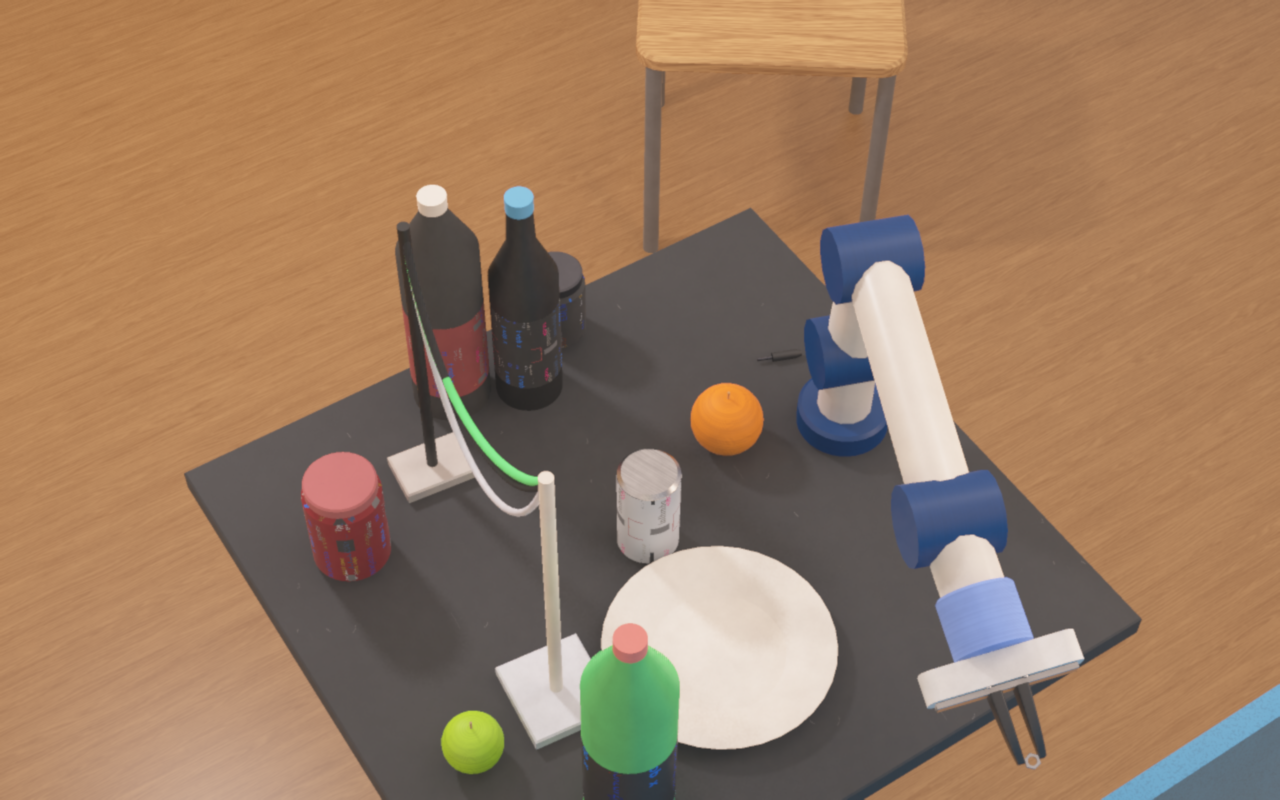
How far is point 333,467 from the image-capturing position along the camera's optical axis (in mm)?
1977

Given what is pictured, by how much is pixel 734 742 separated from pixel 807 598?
7.37 inches

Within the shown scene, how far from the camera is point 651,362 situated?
2.23 meters

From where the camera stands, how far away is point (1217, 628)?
3.00 meters

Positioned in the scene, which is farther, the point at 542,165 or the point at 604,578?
the point at 542,165

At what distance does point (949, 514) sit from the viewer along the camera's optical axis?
5.749 ft

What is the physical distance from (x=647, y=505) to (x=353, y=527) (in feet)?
0.98

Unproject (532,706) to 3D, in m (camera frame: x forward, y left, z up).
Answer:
(1.933, 0.107, -0.305)

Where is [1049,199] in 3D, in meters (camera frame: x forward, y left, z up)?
(3.578, -0.754, 0.369)

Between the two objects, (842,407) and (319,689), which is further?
(842,407)

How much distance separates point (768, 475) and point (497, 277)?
371 mm

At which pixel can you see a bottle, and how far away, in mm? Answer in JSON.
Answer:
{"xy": [449, 301], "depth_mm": 2026}

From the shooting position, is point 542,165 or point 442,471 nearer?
point 442,471

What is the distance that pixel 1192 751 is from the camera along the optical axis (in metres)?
1.43

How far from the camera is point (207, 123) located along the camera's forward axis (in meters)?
3.69

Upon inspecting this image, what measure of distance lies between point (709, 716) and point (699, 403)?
0.36 meters

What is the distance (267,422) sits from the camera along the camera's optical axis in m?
3.23

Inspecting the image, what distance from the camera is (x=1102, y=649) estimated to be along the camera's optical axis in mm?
2018
